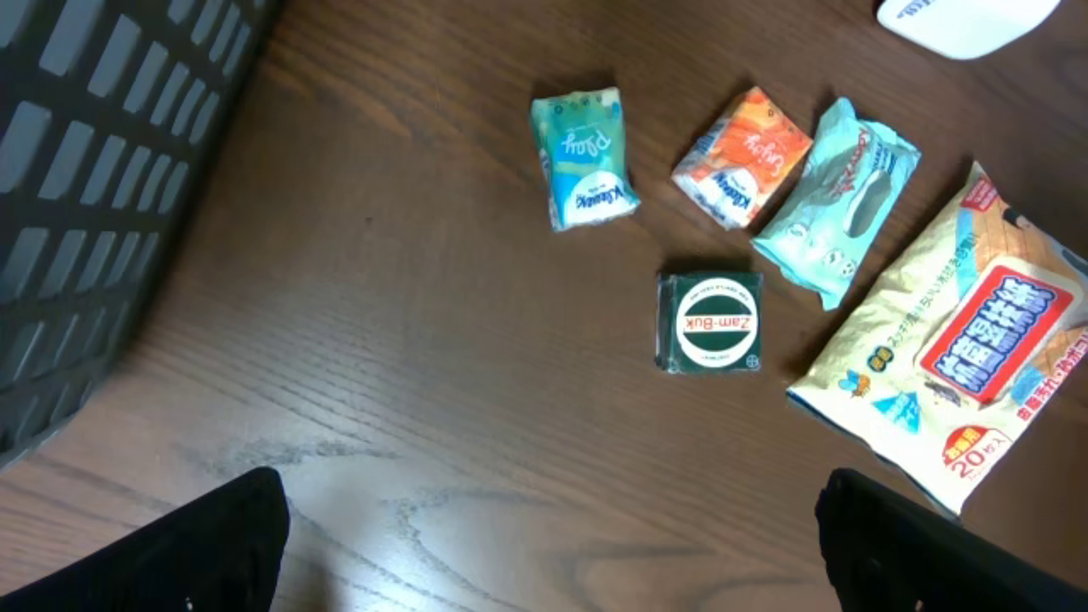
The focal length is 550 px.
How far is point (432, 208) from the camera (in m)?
0.331
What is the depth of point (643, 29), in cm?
34.7
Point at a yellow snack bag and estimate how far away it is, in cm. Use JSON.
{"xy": [946, 362], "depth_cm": 34.5}
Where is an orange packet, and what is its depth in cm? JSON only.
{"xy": [731, 172], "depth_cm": 33.0}
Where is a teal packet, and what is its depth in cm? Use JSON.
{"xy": [818, 237], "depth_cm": 34.0}
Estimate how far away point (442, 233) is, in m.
0.333
